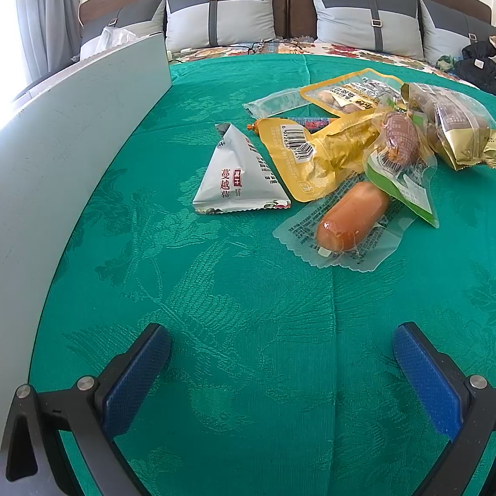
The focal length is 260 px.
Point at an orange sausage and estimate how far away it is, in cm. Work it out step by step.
Position in the image: (351, 219)
Opposite edges: (337, 203), (367, 234)
Size in pixels = √((367 - 337)² + (234 - 203)²) = 43 px
Physical size ≈ 2.3 cm
Depth = focal length × physical size / size in pixels = 260 × 2.3 / 43 = 13.9 cm
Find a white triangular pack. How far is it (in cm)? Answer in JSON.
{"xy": [239, 180], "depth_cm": 14.4}
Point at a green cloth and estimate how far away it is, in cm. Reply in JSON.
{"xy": [284, 402], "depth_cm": 9.4}
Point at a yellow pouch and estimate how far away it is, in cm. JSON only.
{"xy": [313, 163], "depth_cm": 16.7}
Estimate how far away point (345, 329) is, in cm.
11.4
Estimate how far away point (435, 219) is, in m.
0.155
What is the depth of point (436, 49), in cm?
88.4
